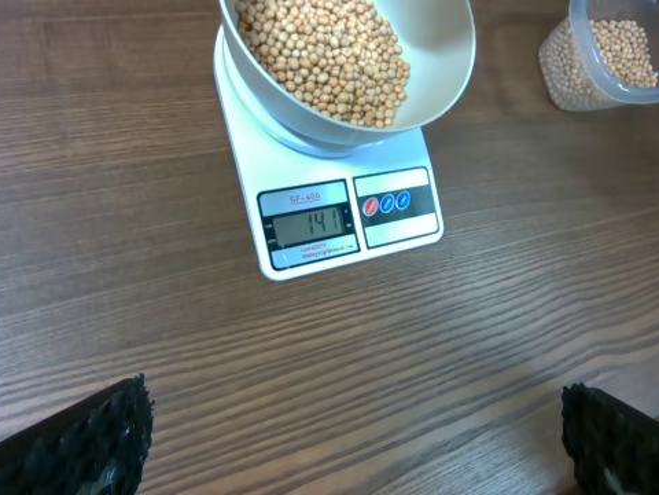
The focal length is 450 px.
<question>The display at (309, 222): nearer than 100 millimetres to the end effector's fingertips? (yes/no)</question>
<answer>no</answer>
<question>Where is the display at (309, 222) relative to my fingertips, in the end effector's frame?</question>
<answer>left: 41 millimetres / down: 51 millimetres / forward: 222 millimetres</answer>
